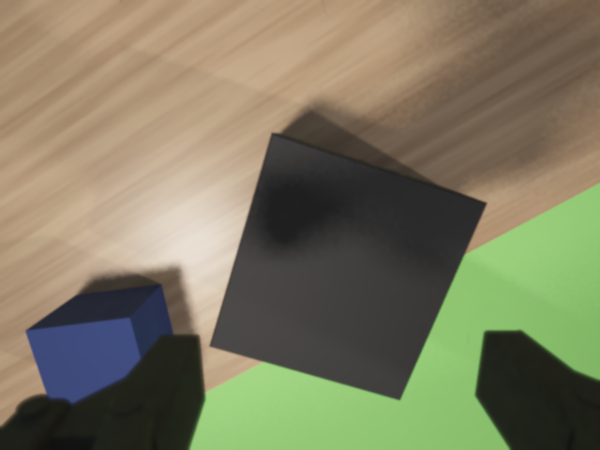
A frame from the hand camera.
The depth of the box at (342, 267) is 142 mm.
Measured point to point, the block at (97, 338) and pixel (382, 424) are 162 mm apart.
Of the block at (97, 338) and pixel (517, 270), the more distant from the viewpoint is pixel (517, 270).
